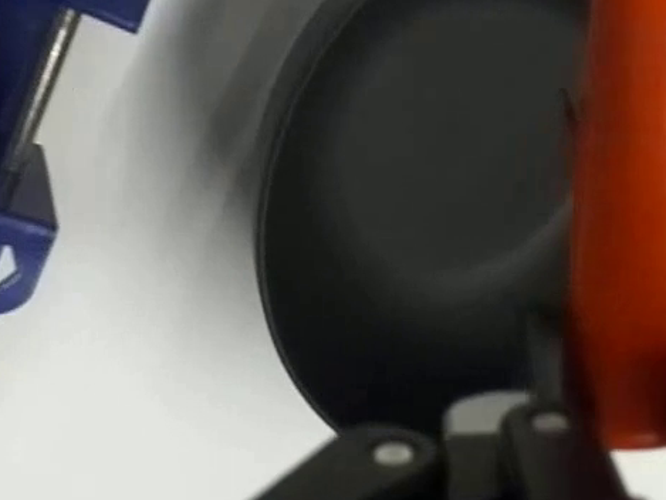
- Please compare pixel [659, 269] and pixel [455, 314] and say which is nearer to the camera.
- Pixel [659, 269]
- Please compare pixel [473, 266] and pixel [111, 46] and say which is nearer to the camera.
- Pixel [111, 46]
- How distant is pixel [659, 269] from pixel [389, 351]? No need to be exact. Say it as you would aloud.
- One hundred seventy-eight millimetres
- How far away from the viewer does pixel [181, 371] sit? No need to be exact. Say it as you would aloud.
- Three hundred thirty millimetres
- Let me know the depth of pixel [497, 166]. No need to be exact. Say it as you would aloud.
- Three hundred twenty-four millimetres
- Looking at this photo, what's the depth of pixel [389, 351]? No need to be exact. Say it as you would aloud.
- Three hundred twenty-two millimetres
